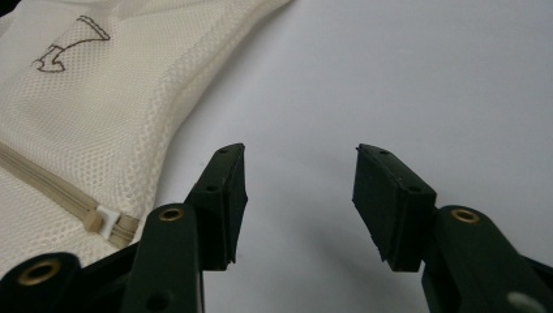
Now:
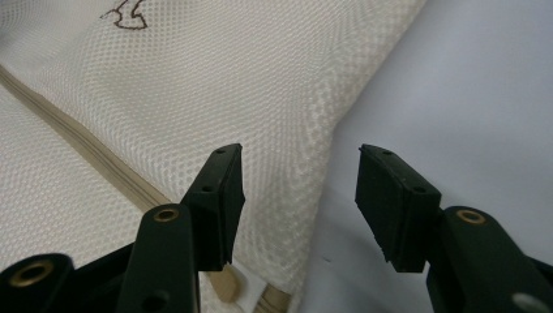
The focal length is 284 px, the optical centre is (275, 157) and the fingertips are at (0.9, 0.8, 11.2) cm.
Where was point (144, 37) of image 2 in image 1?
[62, 77]
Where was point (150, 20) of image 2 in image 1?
[68, 65]
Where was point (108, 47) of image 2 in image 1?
[30, 85]
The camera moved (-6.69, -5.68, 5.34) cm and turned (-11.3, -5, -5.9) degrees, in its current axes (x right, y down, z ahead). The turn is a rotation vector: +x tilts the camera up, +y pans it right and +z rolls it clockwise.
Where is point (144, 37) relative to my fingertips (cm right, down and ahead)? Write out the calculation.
In image 1: (62, 77)
Lens distortion: small
With the camera's turn undone = (62, 77) rotated by (11.3, 5, 5.9) degrees = (95, -2)
Parallax in x = 95 - 144 = -49 px
Pixels from centre = 95 - 275 = -180 px
Depth = (focal length * move right - pixels from centre * move ahead) / parallax = (284 * (-6.69) - (-180) * 5.34) / (-49) = (-1899.96 - (-961.2)) / (-49) = -938.76 / (-49) = 19.2 cm
Right of the camera: about -9.0 cm
Down from the camera: about -8.2 cm
Offset = (right, down, depth) - fingertips = (-9.0, -8.2, 19.2) - (0.9, 0.8, 11.2) = (-9.9, -9.0, 8.0) cm
Between the fingers? no
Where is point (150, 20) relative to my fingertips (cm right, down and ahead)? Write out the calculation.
In image 1: (68, 65)
Lens distortion: small
With the camera's turn undone = (68, 65) rotated by (11.3, 5, 5.9) degrees = (100, -15)
Parallax in x = 100 - 150 = -50 px
Pixels from centre = 100 - 275 = -175 px
Depth = (focal length * move right - pixels from centre * move ahead) / parallax = (284 * (-6.69) - (-175) * 5.34) / (-50) = (-1899.96 - (-934.5)) / (-50) = -965.46 / (-50) = 19.3 cm
Right of the camera = (x - centre x) * depth / focal length = (150 - 275) * 19.3 / 284 = -8.5 cm
Down from the camera = (y - centre y) * depth / focal length = (20 - 157) * 19.3 / 284 = -9.3 cm
Offset = (right, down, depth) - fingertips = (-8.5, -9.3, 19.3) - (0.9, 0.8, 11.2) = (-9.4, -10.1, 8.1) cm
Between the fingers? no
